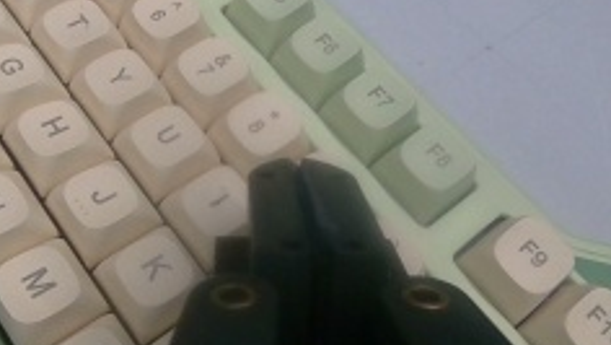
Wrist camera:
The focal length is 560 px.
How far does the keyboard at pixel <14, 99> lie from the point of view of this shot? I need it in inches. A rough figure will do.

4

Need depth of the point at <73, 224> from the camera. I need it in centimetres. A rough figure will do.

10

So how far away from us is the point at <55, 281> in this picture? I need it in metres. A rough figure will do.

0.10

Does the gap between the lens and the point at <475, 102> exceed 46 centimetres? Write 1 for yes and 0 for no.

0

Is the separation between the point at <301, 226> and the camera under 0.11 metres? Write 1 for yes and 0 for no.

1

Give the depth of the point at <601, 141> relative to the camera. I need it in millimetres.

208

